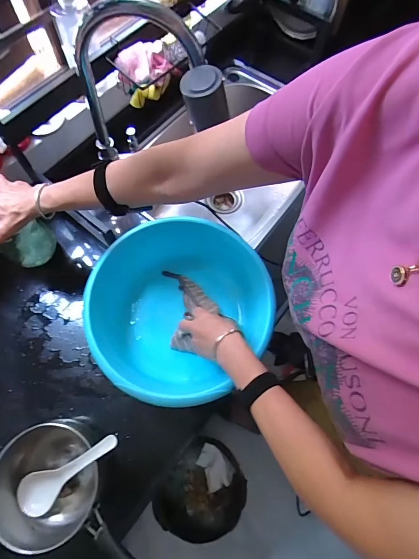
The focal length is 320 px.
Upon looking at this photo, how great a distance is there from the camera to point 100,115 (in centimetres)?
59.2

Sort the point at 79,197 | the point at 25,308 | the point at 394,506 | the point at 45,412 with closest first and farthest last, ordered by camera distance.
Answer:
the point at 394,506, the point at 79,197, the point at 45,412, the point at 25,308

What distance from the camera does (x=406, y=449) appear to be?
24.6cm

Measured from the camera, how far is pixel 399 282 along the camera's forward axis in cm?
24.1

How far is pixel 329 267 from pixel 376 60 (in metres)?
0.17

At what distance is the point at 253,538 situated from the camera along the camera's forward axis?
1104 mm

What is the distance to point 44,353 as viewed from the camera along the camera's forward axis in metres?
0.61

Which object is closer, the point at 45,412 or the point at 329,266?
the point at 329,266

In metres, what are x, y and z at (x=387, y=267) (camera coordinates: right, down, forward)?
(0.136, -0.011, 0.255)

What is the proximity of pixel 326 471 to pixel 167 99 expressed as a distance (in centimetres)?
82.4

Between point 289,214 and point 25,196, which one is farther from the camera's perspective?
point 289,214

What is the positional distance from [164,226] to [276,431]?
0.38m

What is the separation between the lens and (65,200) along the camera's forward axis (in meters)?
0.45

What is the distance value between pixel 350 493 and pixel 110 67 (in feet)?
2.46

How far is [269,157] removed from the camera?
0.32m

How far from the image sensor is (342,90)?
9.32 inches

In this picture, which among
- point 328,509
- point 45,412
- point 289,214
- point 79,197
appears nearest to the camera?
point 328,509

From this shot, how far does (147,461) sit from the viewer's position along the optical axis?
1.856ft

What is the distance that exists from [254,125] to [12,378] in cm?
59.8

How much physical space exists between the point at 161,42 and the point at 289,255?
61.1 cm

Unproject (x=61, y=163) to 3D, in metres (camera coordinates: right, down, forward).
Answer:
(-0.343, -0.271, 0.715)

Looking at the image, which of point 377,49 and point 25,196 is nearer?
point 377,49

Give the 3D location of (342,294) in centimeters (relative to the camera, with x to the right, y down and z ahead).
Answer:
(12.3, 1.2, 30.8)
